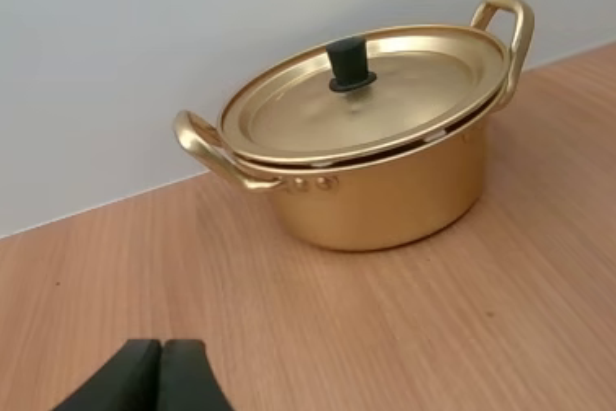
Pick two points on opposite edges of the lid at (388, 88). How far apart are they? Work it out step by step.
Real span ≈ 16.3 cm
Edge pixels: (220, 130), (507, 60)
Apparent span = sqrt((507 - 220)^2 + (130 - 60)^2) = 295 px
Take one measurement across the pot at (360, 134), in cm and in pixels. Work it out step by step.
Real span ≈ 11.8 cm
Edge pixels: (344, 40), (402, 242)
Apparent span = sqrt((402 - 344)^2 + (242 - 40)^2) = 210 px
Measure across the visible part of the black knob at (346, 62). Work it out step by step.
Real span ≈ 2.8 cm
Edge pixels: (340, 39), (354, 88)
Apparent span = sqrt((354 - 340)^2 + (88 - 39)^2) = 51 px
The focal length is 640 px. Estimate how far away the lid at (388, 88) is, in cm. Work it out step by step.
Distance = focal length * real span / apparent span = 640 * 16.3 / 295 = 35.4 cm
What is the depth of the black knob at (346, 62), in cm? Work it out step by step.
Distance = focal length * real span / apparent span = 640 * 2.8 / 51 = 35.1 cm
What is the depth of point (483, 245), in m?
0.335
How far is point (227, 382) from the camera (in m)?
0.308
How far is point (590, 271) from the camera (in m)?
0.297
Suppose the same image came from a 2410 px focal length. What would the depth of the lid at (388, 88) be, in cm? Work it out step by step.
Distance = focal length * real span / apparent span = 2410 * 16.3 / 295 = 133.2 cm
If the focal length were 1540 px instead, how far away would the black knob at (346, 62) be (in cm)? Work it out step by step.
Distance = focal length * real span / apparent span = 1540 * 2.8 / 51 = 84.5 cm
